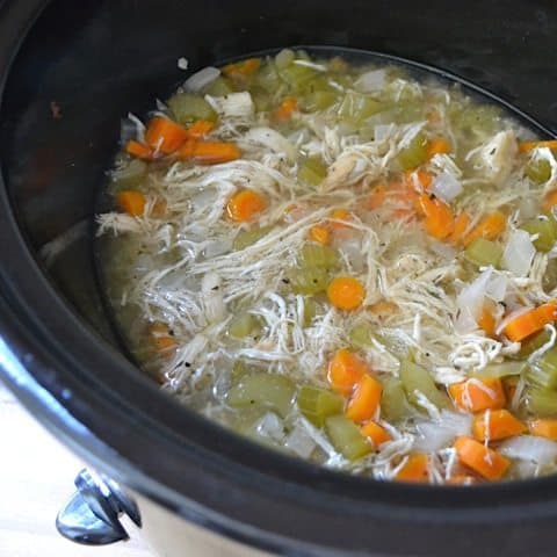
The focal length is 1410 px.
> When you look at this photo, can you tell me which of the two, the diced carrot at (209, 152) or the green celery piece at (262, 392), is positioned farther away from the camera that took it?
the diced carrot
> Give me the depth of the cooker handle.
roughly 19.7 inches
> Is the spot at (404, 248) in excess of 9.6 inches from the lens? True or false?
true
